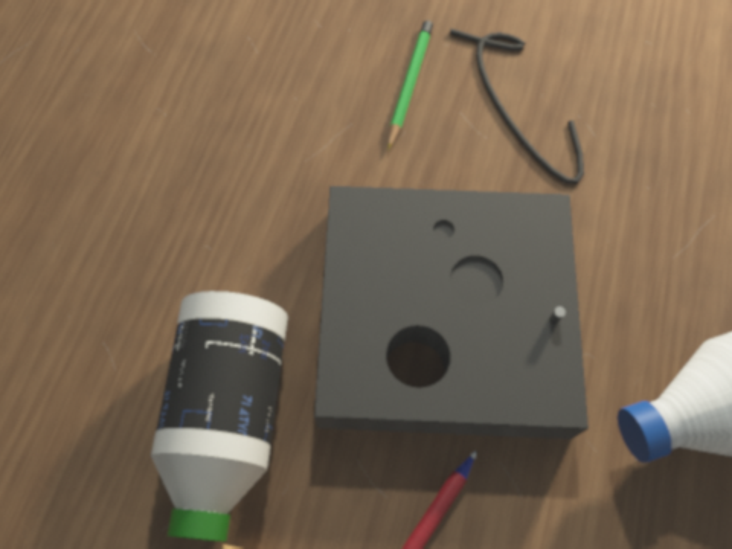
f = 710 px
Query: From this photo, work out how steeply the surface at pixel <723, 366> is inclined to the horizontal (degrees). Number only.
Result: 44
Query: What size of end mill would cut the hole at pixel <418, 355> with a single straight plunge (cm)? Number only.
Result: 3.6
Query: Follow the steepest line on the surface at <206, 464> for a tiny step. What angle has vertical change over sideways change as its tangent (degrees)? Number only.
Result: 36
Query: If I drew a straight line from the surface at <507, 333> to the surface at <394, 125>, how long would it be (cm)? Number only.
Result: 17.0
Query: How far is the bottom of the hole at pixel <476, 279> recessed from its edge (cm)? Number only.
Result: 0.4
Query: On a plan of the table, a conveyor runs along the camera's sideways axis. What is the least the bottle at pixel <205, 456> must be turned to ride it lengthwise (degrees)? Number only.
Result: 85
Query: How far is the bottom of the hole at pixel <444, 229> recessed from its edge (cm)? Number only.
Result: 0.3
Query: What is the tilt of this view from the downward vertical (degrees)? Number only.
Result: 23
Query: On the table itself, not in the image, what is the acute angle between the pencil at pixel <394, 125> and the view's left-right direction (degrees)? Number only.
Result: 74
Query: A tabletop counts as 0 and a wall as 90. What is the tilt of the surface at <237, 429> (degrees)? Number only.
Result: 33
